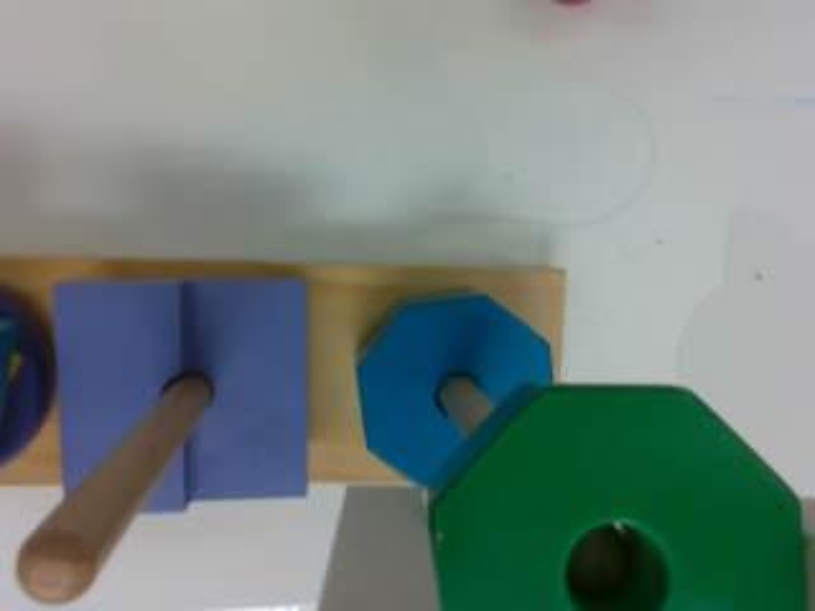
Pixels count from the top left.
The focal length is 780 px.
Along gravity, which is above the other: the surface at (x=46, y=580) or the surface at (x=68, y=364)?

Of the surface at (x=46, y=580) and the surface at (x=68, y=364), the surface at (x=46, y=580) is higher.

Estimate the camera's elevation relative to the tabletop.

The lens's height over the tabletop is 31.8 cm.

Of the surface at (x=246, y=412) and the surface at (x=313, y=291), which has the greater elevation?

Of the surface at (x=246, y=412) and the surface at (x=313, y=291), the surface at (x=246, y=412) is higher.

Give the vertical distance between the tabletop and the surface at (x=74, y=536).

Measured up from the tabletop, the surface at (x=74, y=536) is at 18.4 cm.

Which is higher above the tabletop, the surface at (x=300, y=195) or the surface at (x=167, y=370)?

Of the surface at (x=300, y=195) and the surface at (x=167, y=370), the surface at (x=167, y=370) is higher.

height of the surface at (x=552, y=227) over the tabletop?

Measured up from the tabletop, the surface at (x=552, y=227) is at 0.0 cm.

